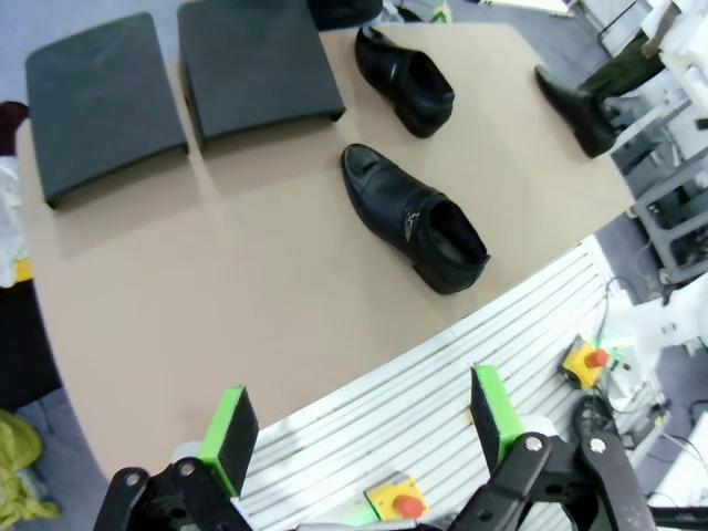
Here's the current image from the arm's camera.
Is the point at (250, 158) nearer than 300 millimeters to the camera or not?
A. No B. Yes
A
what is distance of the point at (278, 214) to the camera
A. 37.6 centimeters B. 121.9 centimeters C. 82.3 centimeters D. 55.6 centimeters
D
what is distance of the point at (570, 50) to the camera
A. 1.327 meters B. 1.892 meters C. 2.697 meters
C
